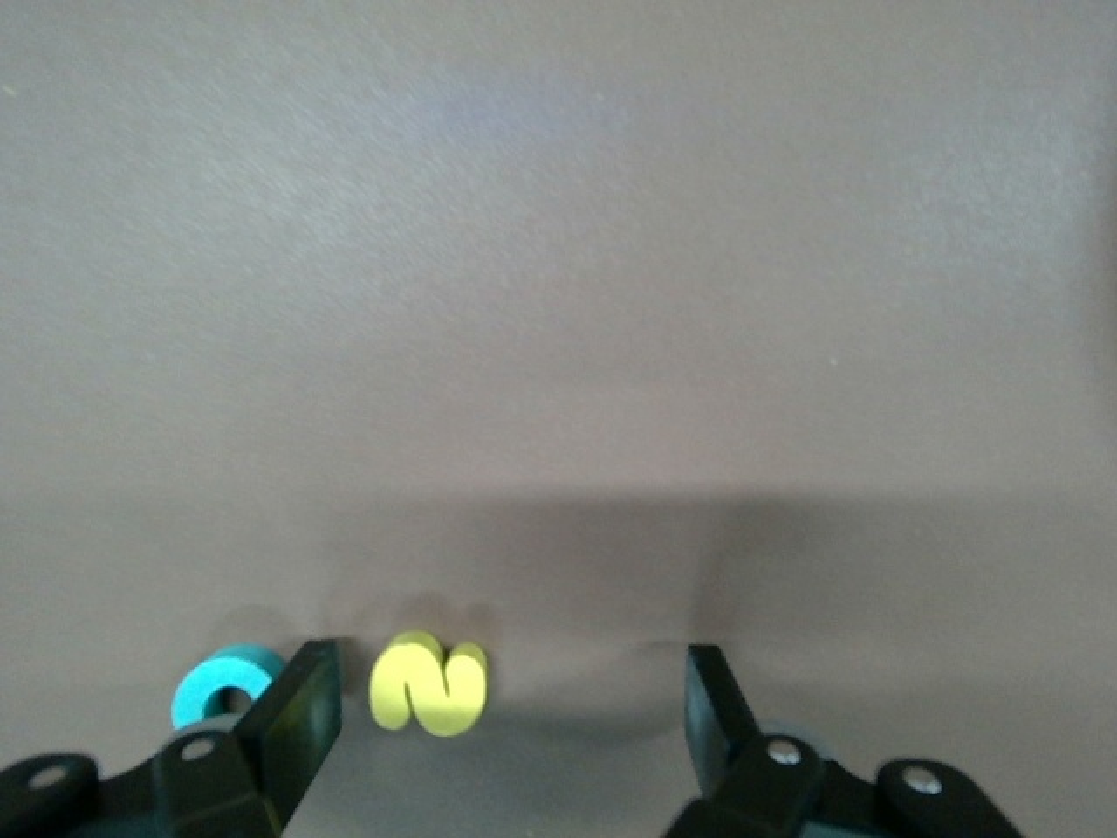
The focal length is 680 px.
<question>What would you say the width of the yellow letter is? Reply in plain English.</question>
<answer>About 2.5 cm across.</answer>
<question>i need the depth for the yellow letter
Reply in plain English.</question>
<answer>Maybe 14.4 cm.</answer>
